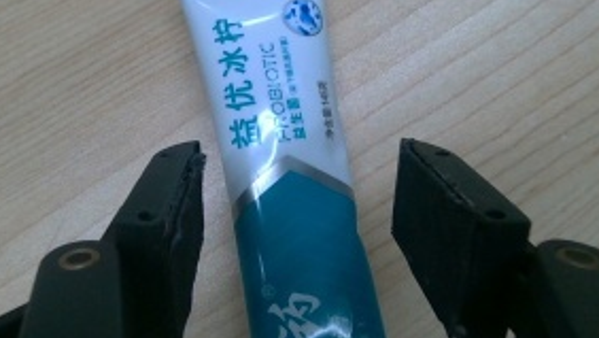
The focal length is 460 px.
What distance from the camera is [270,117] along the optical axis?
12.5 cm

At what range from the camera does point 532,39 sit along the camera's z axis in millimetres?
149

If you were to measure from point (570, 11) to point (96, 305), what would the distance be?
158mm

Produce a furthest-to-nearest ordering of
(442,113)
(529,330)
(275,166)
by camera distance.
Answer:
(442,113)
(275,166)
(529,330)

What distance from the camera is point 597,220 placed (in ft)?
0.472

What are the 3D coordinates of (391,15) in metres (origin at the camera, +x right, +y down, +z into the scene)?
(0.029, -0.049, 0.149)

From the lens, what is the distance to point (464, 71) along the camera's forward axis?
5.81 inches

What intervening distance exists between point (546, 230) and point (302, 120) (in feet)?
0.262

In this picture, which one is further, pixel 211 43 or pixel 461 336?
pixel 211 43

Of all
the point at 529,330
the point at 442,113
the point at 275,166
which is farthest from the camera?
the point at 442,113

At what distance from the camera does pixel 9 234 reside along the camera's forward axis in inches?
5.51

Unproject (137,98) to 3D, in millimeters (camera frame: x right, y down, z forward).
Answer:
(-53, -23, 145)

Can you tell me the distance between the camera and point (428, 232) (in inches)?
3.52

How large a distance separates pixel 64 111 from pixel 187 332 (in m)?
0.081

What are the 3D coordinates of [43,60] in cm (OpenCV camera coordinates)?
(-8.6, -3.6, 14.6)

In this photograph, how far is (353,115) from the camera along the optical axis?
146 millimetres

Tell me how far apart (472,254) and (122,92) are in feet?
0.381

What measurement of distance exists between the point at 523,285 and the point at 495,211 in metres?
0.012

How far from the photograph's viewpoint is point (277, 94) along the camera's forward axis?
127 mm

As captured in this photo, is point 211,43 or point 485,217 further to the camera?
point 211,43

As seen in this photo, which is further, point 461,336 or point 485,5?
point 485,5

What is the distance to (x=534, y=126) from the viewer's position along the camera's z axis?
14.6 cm

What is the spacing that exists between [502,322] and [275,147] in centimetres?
6.7
